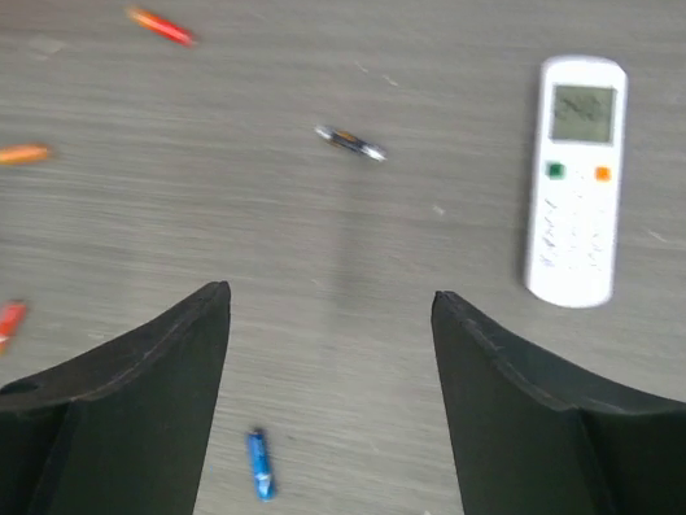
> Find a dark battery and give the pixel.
column 350, row 142
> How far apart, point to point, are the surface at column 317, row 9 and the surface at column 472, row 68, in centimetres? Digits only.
11.1
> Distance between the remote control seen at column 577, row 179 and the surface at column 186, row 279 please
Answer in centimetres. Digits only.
25.6
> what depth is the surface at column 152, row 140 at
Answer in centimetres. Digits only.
34.8
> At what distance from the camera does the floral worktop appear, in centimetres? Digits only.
No floral worktop visible.
